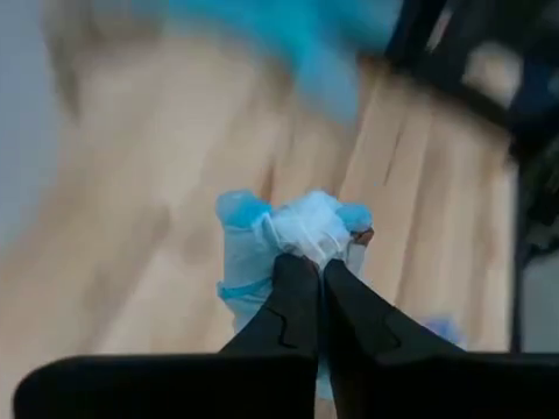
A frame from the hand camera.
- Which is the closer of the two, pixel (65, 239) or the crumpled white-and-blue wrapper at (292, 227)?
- It looks like the crumpled white-and-blue wrapper at (292, 227) is nearer.
